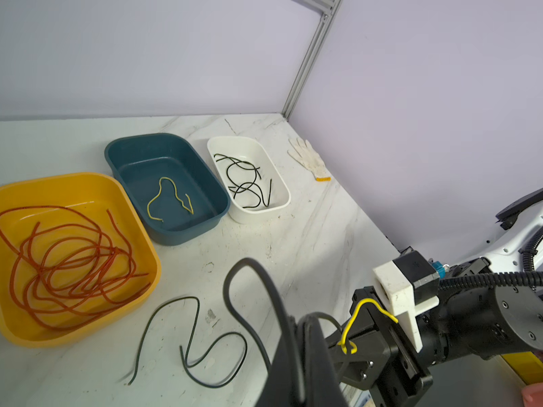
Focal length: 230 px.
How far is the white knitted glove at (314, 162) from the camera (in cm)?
87.5
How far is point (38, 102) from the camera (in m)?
0.487
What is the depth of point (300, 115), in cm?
100.1
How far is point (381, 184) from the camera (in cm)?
84.1
